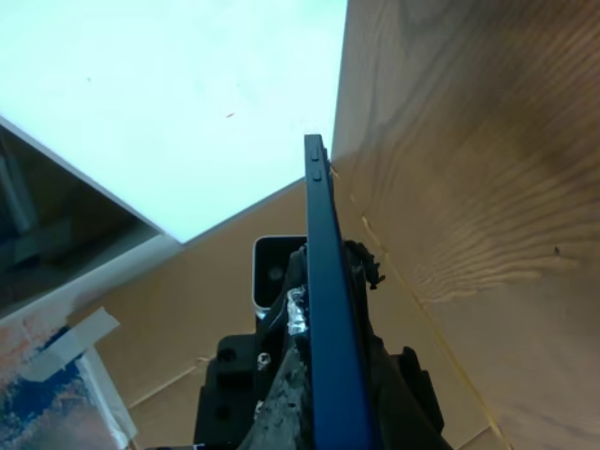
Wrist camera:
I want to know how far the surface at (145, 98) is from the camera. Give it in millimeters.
The distance between the lens and the surface at (145, 98) is 452 mm.
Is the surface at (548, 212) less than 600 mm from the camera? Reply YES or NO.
YES
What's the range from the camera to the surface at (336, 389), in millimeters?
Looking through the camera, the surface at (336, 389) is about 73 mm away.
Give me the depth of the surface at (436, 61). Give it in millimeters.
From the viewpoint of this photo, the surface at (436, 61) is 365 mm away.
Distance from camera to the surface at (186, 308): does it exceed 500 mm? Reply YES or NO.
YES
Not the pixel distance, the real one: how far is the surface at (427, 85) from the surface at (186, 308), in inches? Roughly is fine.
The vector from the surface at (427, 85) to the surface at (186, 308) has a length of 26 in.
